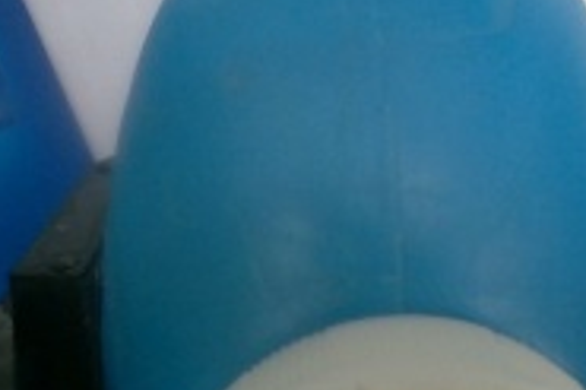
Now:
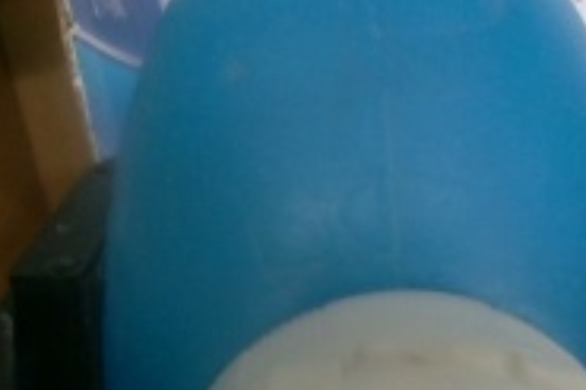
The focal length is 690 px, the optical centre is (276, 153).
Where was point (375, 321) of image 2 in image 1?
moved
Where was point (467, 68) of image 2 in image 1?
moved
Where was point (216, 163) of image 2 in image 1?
moved
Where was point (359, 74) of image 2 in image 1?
moved
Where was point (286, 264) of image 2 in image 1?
moved
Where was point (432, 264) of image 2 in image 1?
moved
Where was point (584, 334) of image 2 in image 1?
on the gripper
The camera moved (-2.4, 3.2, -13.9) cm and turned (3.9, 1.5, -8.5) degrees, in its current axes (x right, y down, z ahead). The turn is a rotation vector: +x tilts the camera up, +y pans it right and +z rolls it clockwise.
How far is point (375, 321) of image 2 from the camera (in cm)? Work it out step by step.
In image 1: it moved, so can't triangulate
Estimated depth ≈ 6.2 cm
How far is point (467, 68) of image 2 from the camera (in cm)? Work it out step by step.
In image 1: it moved, so can't triangulate
Estimated depth ≈ 7.5 cm
